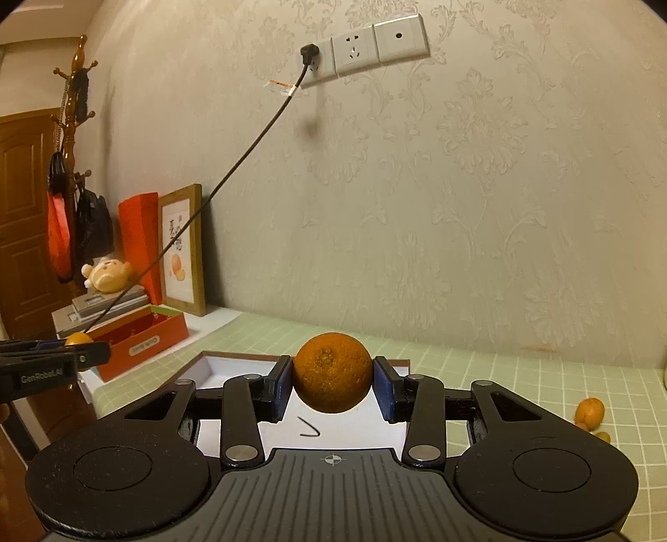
In three-dimensional space, how far apart are the spot at pixel (x=430, y=252) and the white box at (x=234, y=367) in millimeters? Return JSON.
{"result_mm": 364}
In three-dimensional space, how far apart are the spot at pixel (x=479, y=215) and the spot at pixel (x=163, y=409) in millimeters? Return JSON.
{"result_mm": 464}
In three-dimensional space, how far apart are the spot at pixel (x=333, y=280) and the spot at pixel (x=339, y=243) in millimeters? Return JSON.
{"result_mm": 76}
